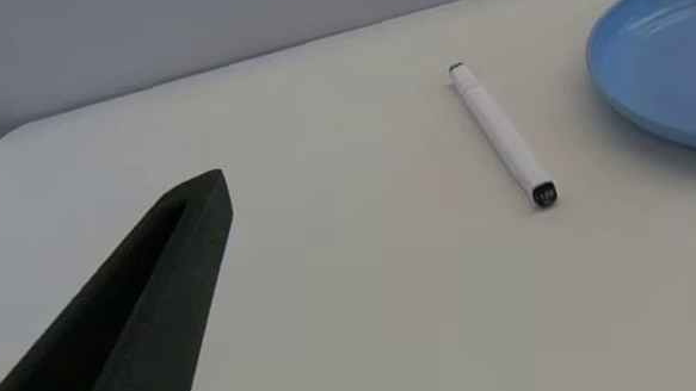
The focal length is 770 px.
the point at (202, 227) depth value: 0.110 metres
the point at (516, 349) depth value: 0.341 metres
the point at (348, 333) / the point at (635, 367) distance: 0.141 metres
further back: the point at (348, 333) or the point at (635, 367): the point at (348, 333)
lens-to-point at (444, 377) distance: 0.343 metres
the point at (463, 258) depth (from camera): 0.398 metres
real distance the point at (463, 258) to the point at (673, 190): 0.117 metres
